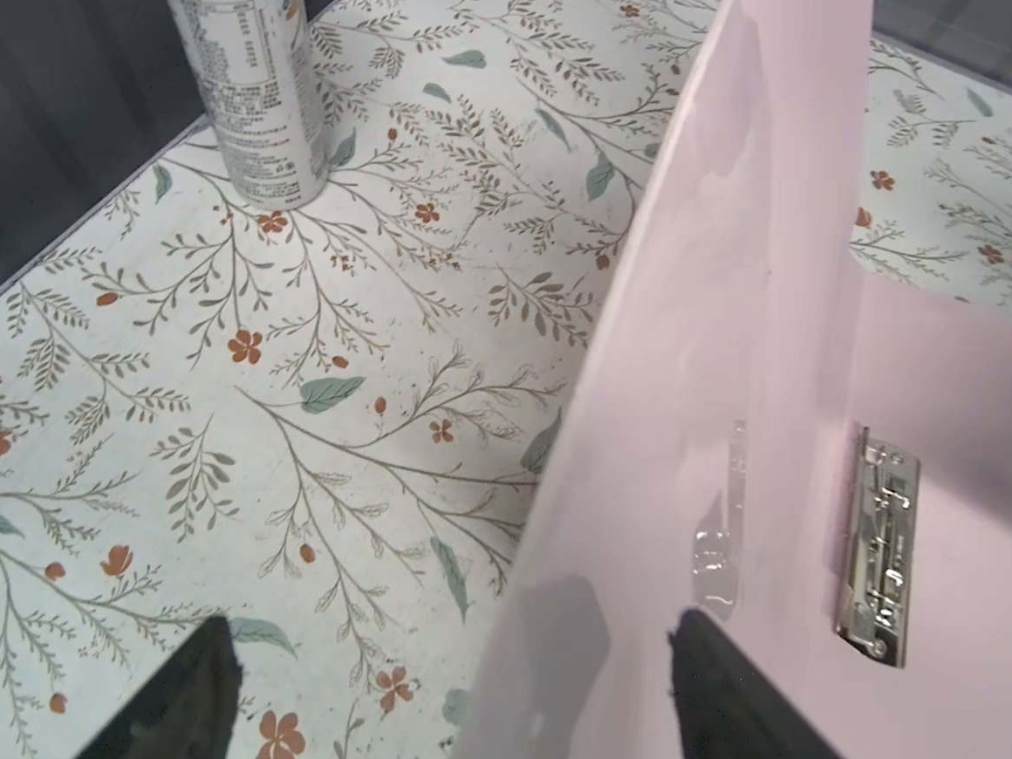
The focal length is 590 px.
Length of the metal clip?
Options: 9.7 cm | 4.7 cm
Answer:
9.7 cm
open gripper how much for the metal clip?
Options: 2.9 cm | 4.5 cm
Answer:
2.9 cm
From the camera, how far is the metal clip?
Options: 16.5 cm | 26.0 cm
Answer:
26.0 cm
